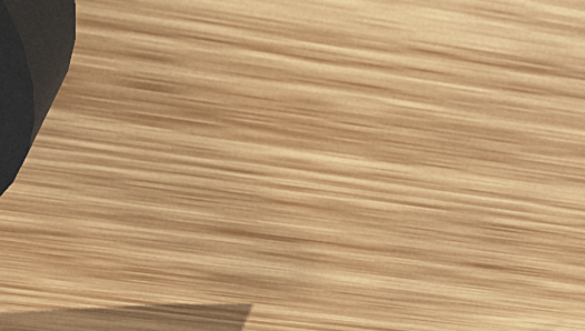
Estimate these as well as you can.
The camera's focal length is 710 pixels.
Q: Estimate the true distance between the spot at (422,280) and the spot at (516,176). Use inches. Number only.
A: 1.2
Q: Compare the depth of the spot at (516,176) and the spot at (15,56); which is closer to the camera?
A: spot at (15,56)
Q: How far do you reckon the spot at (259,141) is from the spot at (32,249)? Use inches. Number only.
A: 2.0
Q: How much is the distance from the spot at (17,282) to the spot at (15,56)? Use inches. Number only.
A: 2.9
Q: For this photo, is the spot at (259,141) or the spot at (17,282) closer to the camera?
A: spot at (259,141)
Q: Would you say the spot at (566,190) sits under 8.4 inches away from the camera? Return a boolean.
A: true
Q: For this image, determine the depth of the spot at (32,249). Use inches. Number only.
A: 5.3
